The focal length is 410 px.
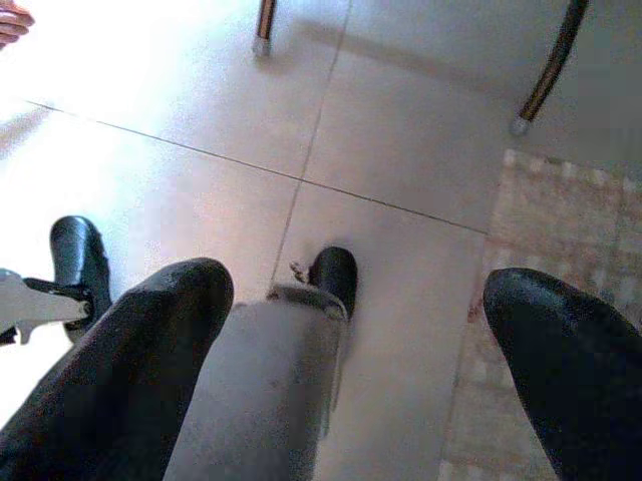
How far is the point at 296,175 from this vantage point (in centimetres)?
62.2

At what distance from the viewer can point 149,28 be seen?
62.1 centimetres

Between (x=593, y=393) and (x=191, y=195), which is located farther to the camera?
(x=191, y=195)

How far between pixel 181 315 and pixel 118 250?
1.987 feet

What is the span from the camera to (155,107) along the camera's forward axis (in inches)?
24.13

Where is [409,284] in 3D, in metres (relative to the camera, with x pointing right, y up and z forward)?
(0.138, -0.072, 0.624)

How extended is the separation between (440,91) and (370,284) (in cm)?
31.7

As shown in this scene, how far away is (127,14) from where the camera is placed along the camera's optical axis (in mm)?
624

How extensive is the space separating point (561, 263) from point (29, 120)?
0.843 m

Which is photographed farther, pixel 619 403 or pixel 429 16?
pixel 429 16

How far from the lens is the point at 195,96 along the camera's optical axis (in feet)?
2.014

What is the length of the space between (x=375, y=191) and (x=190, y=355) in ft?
1.846

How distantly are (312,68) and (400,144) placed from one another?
18.0cm

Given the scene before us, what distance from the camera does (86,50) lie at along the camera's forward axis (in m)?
0.620

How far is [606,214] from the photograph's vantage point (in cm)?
63.6

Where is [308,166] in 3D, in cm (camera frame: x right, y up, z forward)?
(-1.8, 10.7, 62.3)

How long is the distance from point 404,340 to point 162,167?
1.484 ft

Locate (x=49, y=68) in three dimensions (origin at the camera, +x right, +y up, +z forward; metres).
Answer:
(-0.410, 0.256, 0.615)

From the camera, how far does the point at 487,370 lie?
24.60 inches

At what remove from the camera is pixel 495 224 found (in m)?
0.631

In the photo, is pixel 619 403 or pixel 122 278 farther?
pixel 122 278
